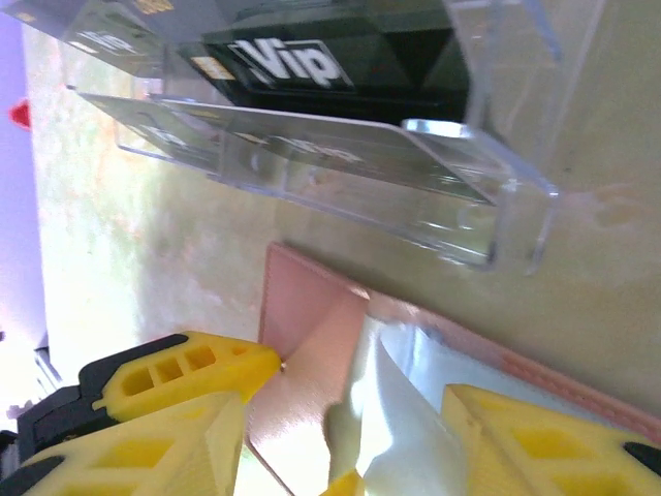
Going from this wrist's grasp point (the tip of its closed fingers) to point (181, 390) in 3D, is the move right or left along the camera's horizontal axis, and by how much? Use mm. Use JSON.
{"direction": "left", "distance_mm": 54}

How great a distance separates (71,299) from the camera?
411mm

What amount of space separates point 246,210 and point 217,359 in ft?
0.223

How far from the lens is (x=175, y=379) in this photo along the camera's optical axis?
0.143 metres

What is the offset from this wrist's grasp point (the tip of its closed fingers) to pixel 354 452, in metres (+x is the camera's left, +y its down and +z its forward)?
(-0.006, 0.037, 0.051)

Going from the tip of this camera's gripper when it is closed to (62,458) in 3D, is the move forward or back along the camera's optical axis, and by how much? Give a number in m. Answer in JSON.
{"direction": "back", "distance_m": 0.029}

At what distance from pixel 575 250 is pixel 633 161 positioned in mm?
23

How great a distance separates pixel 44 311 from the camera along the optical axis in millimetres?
561

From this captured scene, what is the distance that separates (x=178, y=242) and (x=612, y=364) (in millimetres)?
214

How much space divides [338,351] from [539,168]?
3.59 inches

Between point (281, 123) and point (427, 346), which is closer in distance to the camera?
point (281, 123)

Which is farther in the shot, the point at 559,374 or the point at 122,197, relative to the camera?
the point at 122,197

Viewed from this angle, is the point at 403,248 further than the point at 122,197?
No

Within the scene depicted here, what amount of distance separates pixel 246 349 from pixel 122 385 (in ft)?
0.152

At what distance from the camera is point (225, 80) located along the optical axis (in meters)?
0.110

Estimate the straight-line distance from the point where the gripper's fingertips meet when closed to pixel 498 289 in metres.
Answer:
0.053

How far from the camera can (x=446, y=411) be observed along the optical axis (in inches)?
3.52

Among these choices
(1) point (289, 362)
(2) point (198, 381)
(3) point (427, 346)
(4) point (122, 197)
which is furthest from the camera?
(4) point (122, 197)

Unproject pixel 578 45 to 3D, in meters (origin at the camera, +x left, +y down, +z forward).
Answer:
(-0.056, -0.046, 0.091)

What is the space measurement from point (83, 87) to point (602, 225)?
37.1 centimetres

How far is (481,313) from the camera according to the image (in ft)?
0.372

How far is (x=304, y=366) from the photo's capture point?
164mm

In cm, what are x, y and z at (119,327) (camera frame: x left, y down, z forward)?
(17.2, 6.3, 32.1)

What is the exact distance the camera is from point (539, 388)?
0.101 metres

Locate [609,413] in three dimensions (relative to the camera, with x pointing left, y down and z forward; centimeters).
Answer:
(-6.4, 3.8, 9.2)

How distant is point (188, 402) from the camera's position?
84 mm

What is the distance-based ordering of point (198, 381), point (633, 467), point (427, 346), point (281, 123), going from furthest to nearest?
point (198, 381), point (427, 346), point (281, 123), point (633, 467)
